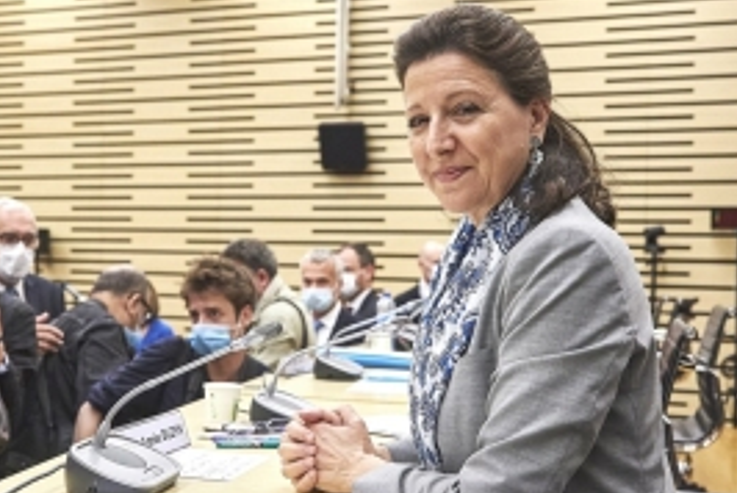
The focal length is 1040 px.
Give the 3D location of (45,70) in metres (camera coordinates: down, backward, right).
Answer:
(-1.53, -8.94, -2.81)

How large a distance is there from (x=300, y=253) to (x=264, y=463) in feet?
20.8

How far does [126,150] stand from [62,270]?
1161mm

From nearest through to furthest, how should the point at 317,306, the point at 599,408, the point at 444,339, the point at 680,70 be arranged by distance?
the point at 599,408 < the point at 444,339 < the point at 317,306 < the point at 680,70

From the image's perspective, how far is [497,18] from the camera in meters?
1.64

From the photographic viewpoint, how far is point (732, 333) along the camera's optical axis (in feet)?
24.7

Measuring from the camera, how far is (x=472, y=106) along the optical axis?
1.62 m

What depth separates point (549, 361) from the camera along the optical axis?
1.35 m

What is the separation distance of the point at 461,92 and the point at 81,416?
6.73 feet

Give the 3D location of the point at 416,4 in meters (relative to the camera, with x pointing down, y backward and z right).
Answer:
(-1.87, -8.15, 0.36)

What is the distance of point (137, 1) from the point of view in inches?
346

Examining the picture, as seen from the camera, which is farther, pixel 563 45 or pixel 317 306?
pixel 563 45

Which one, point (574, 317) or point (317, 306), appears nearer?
point (574, 317)

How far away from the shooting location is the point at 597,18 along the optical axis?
787 centimetres

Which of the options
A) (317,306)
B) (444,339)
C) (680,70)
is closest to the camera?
(444,339)

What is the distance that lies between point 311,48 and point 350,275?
7.01ft

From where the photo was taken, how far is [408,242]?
8116 millimetres

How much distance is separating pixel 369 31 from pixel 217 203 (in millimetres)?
1840

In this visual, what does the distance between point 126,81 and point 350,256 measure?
2827 millimetres

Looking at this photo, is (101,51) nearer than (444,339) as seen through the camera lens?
No

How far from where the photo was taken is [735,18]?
763 cm

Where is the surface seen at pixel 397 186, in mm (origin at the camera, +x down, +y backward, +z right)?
(-458, -8114, 215)

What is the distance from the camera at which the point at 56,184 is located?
8.84 meters
